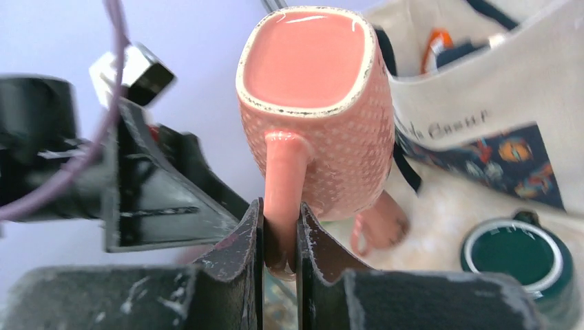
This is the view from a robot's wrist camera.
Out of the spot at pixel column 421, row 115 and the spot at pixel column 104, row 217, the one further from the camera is the spot at pixel column 421, row 115.
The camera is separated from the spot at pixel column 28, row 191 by 0.224 m.
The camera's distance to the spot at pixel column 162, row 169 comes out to 0.199 m.
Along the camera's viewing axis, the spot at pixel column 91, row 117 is 0.473 m out.
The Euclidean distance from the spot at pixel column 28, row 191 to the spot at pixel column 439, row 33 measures 0.541 m.
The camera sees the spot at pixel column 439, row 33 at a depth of 0.461 m.
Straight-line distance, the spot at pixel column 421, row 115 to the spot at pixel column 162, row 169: 0.229 m.
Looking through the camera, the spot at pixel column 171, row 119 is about 0.547 m away.
